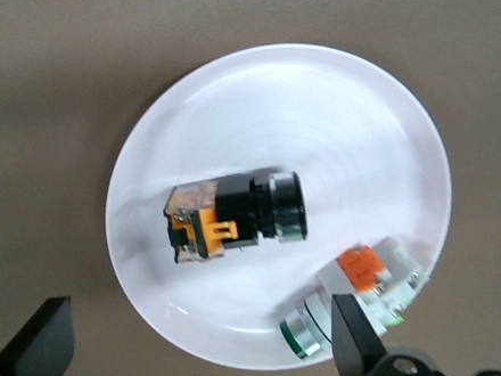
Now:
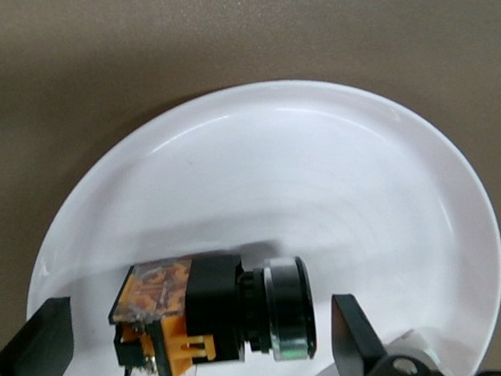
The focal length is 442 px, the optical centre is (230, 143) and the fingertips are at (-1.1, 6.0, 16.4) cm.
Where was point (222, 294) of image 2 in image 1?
[240, 194]
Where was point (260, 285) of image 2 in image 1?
[266, 191]
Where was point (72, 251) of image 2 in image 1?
[133, 176]
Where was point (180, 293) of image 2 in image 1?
[211, 196]
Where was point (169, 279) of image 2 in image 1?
[202, 192]
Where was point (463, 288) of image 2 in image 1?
[425, 200]
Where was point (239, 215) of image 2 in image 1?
[251, 148]
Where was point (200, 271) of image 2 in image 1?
[224, 182]
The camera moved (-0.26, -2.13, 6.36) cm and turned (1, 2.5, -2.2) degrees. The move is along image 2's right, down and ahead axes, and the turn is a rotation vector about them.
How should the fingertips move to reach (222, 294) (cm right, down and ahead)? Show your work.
Same point in image 1: (240, 194)
Lens distortion: small
With the camera's turn undone = (240, 194) rotated by (-1, -2.5, 2.2) degrees = (219, 202)
Disparity in y = 202 - 294 = -92 px
Pixels from centre = 202 - 143 = 59 px
Depth = (focal length * move down - pixels from centre * move ahead) / disparity = (442 * (-2.13) - 59 * 6.36) / (-92) = (-941.46 - 375.24) / (-92) = -1316.7 / (-92) = 14.3 cm
Right of the camera = (x - centre x) * depth / focal length = (222 - 230) * 14.3 / 442 = -0.3 cm
Down from the camera = (y - centre y) * depth / focal length = (294 - 143) * 14.3 / 442 = 4.9 cm
Offset = (right, down, depth) - fingertips = (-0.3, 4.9, 14.3) - (-1.1, 6.0, 16.4) = (0.8, -1.1, -2.1) cm
Would closing now pinch that exact spot? maybe
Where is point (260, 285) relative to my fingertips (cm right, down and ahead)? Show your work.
Same point in image 1: (266, 191)
Lens distortion: small
With the camera's turn undone = (266, 191) rotated by (-1, -2.5, 2.2) degrees = (245, 200)
Disparity in y = 200 - 285 = -85 px
Pixels from centre = 200 - 143 = 57 px
Depth = (focal length * move down - pixels from centre * move ahead) / disparity = (442 * (-2.13) - 57 * 6.36) / (-85) = (-941.46 - 362.52) / (-85) = -1303.98 / (-85) = 15.3 cm
Right of the camera = (x - centre x) * depth / focal length = (260 - 230) * 15.3 / 442 = 1.0 cm
Down from the camera = (y - centre y) * depth / focal length = (285 - 143) * 15.3 / 442 = 4.9 cm
Offset = (right, down, depth) - fingertips = (1.0, 4.9, 15.3) - (-1.1, 6.0, 16.4) = (2.1, -1.1, -1.1) cm
Would closing now pinch that exact spot? maybe
